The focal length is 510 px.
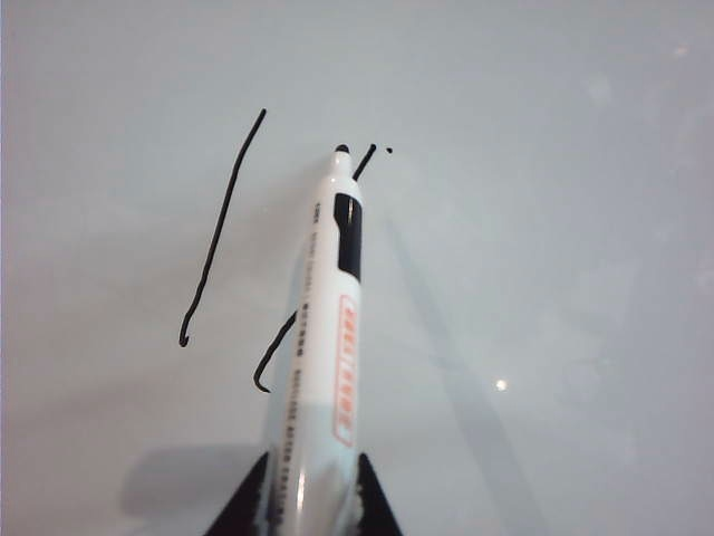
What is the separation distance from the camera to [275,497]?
84 millimetres

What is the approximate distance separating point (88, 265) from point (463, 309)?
0.544ft

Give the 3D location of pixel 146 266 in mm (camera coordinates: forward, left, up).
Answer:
(217, 92, 0)

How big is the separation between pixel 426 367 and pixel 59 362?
0.608 feet

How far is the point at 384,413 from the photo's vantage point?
200 mm

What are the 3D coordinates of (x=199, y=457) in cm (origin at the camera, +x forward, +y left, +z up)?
(24.0, 7.7, -9.0)

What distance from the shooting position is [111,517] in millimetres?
274

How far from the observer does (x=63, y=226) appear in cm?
22.6

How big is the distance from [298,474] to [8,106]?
214 millimetres

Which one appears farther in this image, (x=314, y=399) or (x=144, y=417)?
(x=144, y=417)

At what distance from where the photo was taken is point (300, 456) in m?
0.094

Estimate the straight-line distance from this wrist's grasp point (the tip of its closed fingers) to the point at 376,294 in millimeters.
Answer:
98

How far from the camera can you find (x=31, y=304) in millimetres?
247

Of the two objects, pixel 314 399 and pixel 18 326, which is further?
pixel 18 326

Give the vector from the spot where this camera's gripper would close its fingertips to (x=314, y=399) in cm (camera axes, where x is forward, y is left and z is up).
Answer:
(0.7, 0.1, 1.0)

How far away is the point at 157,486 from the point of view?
0.256m

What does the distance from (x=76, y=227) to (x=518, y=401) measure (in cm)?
19.7

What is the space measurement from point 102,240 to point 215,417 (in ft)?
0.302

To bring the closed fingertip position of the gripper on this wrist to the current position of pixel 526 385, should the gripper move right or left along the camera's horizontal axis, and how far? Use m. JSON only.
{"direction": "right", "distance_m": 0.068}

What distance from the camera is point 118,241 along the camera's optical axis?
0.218 meters

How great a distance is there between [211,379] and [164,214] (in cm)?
7.4

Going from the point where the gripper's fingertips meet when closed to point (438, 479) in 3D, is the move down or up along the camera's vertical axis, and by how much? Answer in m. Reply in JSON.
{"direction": "down", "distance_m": 0.047}

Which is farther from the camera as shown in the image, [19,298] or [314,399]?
[19,298]

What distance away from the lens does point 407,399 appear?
0.195 meters

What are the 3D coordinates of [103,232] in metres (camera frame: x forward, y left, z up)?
(0.219, 0.112, 0.014)
